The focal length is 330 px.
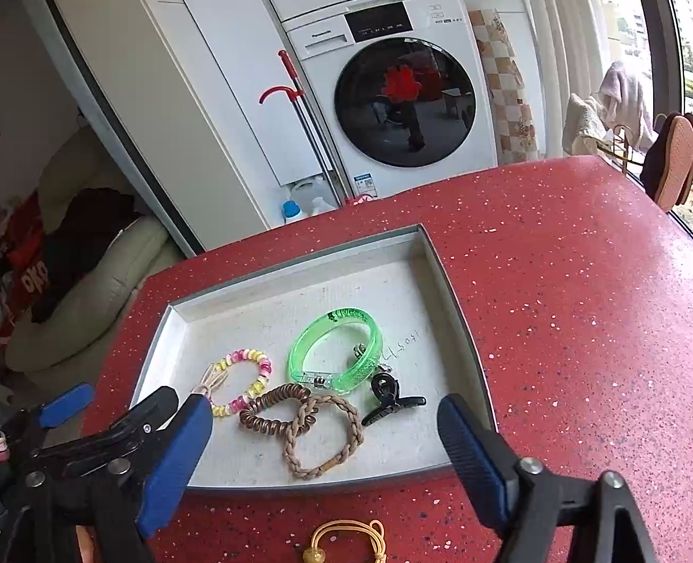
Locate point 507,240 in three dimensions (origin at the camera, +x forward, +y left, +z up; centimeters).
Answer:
(29.3, -15.8, 4.3)

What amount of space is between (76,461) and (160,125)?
0.95 m

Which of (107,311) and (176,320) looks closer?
(176,320)

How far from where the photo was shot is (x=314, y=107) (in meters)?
1.01

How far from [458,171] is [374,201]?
0.91m

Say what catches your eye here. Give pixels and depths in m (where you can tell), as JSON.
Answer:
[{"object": "shallow white tray", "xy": [156, 353], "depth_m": 0.294}, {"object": "braided brown hair tie", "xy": [326, 441]}, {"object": "brown spiral hair tie", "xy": [273, 406]}, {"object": "yellow cord hair tie", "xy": [348, 561]}, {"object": "pink-yellow spiral hair tie", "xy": [260, 361]}, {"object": "green bangle", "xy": [302, 343]}]

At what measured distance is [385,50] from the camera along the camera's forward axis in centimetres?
87.3

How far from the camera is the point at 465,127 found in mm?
1051

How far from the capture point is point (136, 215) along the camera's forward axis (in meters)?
1.12

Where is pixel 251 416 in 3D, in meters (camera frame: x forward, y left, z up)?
(0.212, 0.067, -0.095)

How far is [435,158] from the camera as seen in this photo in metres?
1.14

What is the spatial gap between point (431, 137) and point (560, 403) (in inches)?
43.65

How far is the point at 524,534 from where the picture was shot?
4.3 centimetres

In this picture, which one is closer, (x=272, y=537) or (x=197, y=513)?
(x=272, y=537)

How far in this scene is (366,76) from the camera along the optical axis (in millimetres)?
940

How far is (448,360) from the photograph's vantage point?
0.722ft

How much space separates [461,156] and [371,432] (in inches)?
46.13

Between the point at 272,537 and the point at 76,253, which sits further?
the point at 76,253
